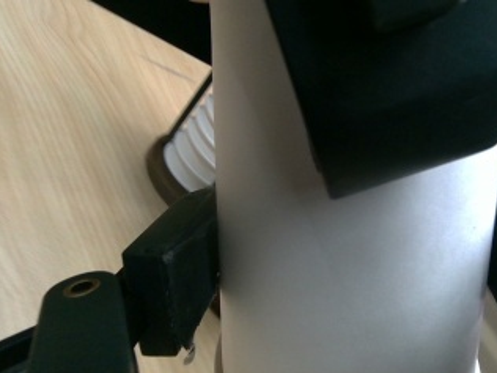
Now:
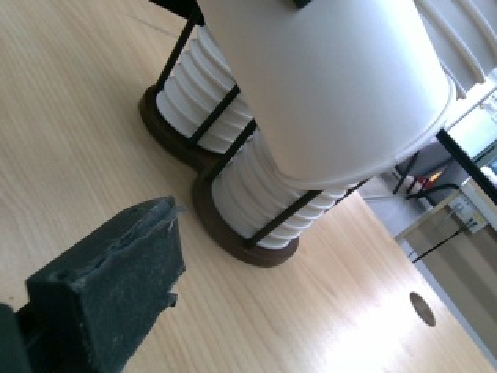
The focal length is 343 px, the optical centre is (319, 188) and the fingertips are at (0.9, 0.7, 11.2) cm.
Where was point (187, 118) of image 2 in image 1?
[197, 177]
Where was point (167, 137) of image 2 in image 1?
[174, 196]
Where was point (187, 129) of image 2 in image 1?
[196, 187]
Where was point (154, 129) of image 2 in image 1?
[161, 187]
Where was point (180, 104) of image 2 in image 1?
[189, 161]
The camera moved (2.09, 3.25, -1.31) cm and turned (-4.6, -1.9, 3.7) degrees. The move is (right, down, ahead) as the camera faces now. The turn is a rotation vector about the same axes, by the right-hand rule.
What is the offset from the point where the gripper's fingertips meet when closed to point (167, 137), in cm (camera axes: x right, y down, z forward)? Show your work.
Match in image 1: (174, 196)
Lens distortion: small
With the camera's turn undone = (174, 196) rotated by (4.6, 1.9, -3.7) degrees = (187, 177)
Parallax in y = 177 − 137 = 40 px
Pixels from centre = 177 − 188 = -11 px
Depth = (focal length × move down − pixels from centre × move ahead) ÷ parallax = (343 × 3.25 − (-11) × (-1.31)) ÷ 40 = (1114.75 − 14.41) ÷ 40 = 1100.34 ÷ 40 = 27.5 cm
Right of the camera = (x − centre x) × depth ÷ focal length = (167 − 319) × 27.5 ÷ 343 = -12.2 cm
Down from the camera = (y − centre y) × depth ÷ focal length = (137 − 188) × 27.5 ÷ 343 = -4.1 cm
From the fingertips = (right, down, depth) − fingertips = (-12.2, -4.1, 27.5) − (0.9, 0.7, 11.2) = (-13.1, -4.8, 16.3) cm
Between the fingers? no
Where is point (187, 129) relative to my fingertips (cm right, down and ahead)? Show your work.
Match in image 1: (196, 187)
Lens distortion: small
With the camera's turn undone = (196, 187) rotated by (4.6, 1.9, -3.7) degrees = (208, 167)
Parallax in y = 167 − 129 = 38 px
Pixels from centre = 167 − 188 = -21 px
Depth = (focal length × move down − pixels from centre × move ahead) ÷ parallax = (343 × 3.25 − (-21) × (-1.31)) ÷ 38 = (1114.75 − 27.51) ÷ 38 = 1087.24 ÷ 38 = 28.6 cm
Right of the camera = (x − centre x) × depth ÷ focal length = (187 − 319) × 28.6 ÷ 343 = -11.0 cm
Down from the camera = (y − centre y) × depth ÷ focal length = (129 − 188) × 28.6 ÷ 343 = -4.9 cm
From the fingertips = (right, down, depth) − fingertips = (-11.0, -4.9, 28.6) − (0.9, 0.7, 11.2) = (-11.9, -5.6, 17.4) cm
Between the fingers? no
